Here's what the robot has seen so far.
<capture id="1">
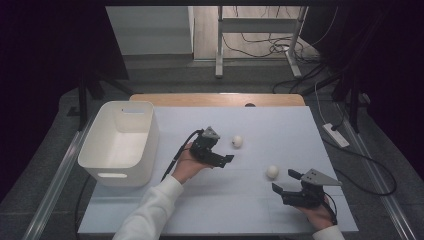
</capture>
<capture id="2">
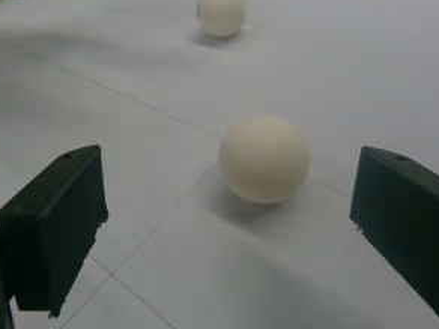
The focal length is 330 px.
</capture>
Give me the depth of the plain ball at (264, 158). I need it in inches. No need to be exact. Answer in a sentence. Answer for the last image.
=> It's about 5 in away.
